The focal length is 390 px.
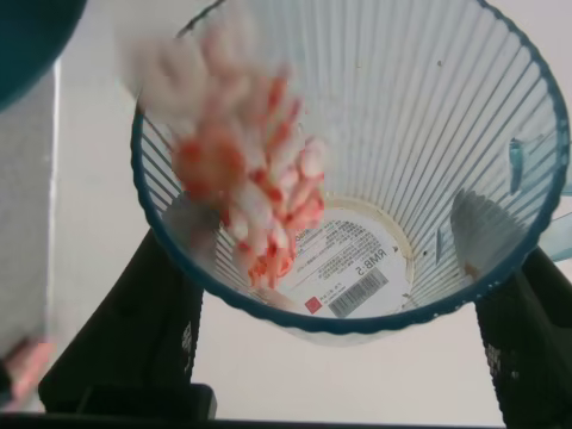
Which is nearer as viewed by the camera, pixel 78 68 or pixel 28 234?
pixel 78 68

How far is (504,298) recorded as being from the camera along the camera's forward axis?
3.45 inches

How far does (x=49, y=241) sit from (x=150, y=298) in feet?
1.771

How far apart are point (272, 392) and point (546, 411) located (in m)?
0.656

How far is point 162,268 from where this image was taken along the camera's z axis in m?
0.090

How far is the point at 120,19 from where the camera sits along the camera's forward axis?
0.969ft

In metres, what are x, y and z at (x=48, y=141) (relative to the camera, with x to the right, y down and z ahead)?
(-0.235, -0.073, 0.391)

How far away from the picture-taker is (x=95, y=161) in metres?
0.410

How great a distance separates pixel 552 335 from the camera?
0.072m

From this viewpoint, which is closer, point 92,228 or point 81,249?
point 92,228

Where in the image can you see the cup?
(400, 155)

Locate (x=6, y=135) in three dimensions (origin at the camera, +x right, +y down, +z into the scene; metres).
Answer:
(-0.227, -0.065, 0.323)

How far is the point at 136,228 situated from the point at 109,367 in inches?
17.05

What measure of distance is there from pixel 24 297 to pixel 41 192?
21.7 cm

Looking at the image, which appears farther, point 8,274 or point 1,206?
point 8,274

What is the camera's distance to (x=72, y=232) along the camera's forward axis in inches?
20.34

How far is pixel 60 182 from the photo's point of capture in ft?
1.474

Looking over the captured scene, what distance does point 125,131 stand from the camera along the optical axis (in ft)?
1.218
